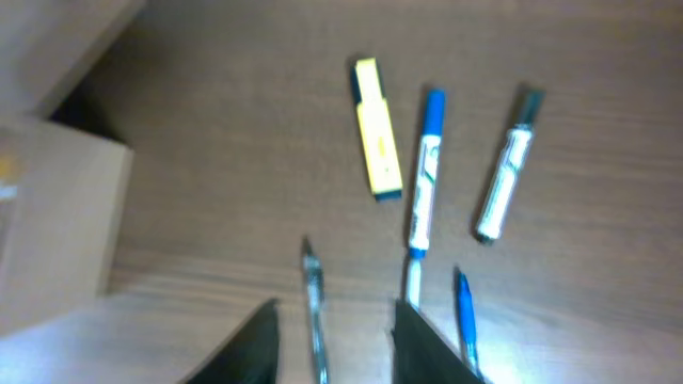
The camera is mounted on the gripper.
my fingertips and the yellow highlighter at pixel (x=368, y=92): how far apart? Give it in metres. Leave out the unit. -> 0.227
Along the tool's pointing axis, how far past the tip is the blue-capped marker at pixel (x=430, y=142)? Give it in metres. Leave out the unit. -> 0.207
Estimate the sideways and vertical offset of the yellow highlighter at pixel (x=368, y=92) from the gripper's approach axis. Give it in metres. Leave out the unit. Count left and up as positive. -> -0.024, 0.026
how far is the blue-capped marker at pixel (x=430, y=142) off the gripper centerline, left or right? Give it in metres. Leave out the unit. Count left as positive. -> -0.075
